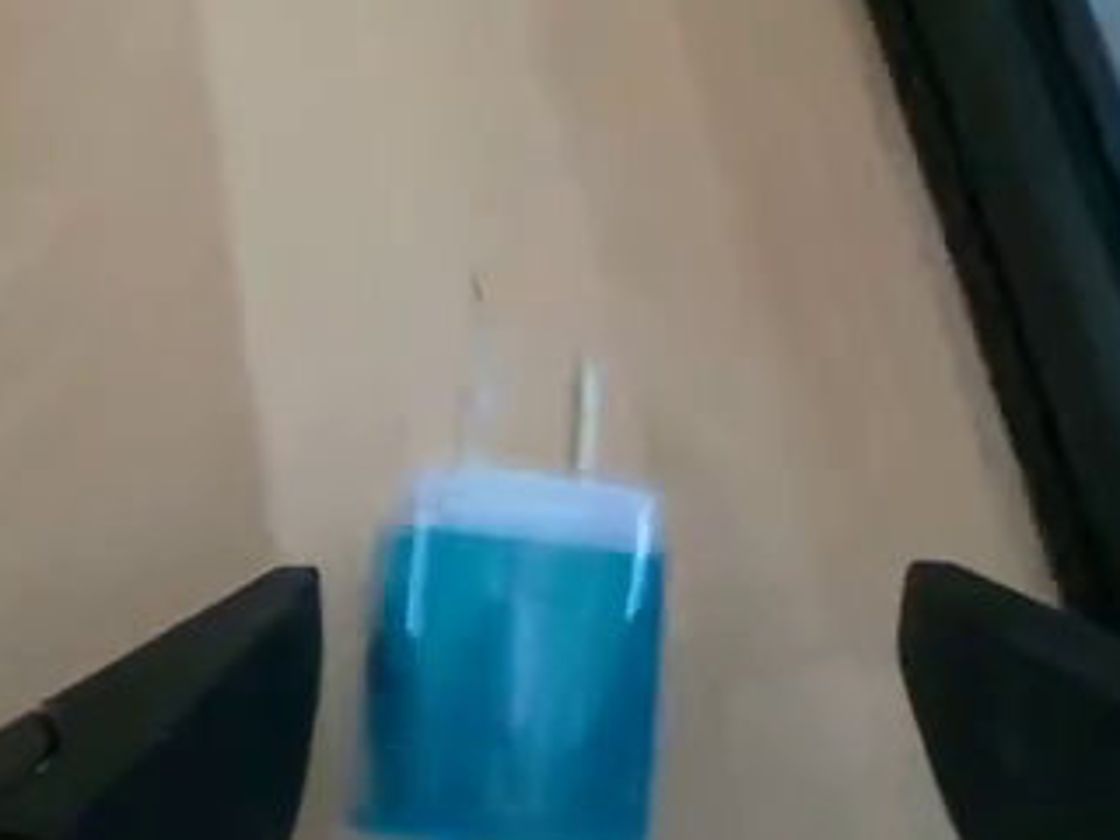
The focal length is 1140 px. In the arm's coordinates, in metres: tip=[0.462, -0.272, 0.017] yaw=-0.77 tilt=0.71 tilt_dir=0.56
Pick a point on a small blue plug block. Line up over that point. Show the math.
Small blue plug block: pixel (516, 684)
Where the gripper would land: (631, 616)
Error right in the image ≈ -0.011 m
Error up in the image ≈ -0.007 m
Image right, in the arm's axes = (cos(yaw), sin(yaw)) = (cos(-0.77), sin(-0.77)) = (0.718, -0.696)
Image up, in the arm's axes = (-sin(yaw), cos(yaw)) = (0.696, 0.718)
Move = error right · image right + error up · image up = -0.011 · (0.718, -0.696) + (-0.007) · (0.696, 0.718) = (-0.013, 0.003) m
New position = tip + move = (0.462, -0.272) + (-0.013, 0.003) = (0.449, -0.269) m
Distance to move = √((-0.013)² + 0.003²) = 0.013 m
Lined up already (within 0.02 m)? 0.013 < 0.02, so yes
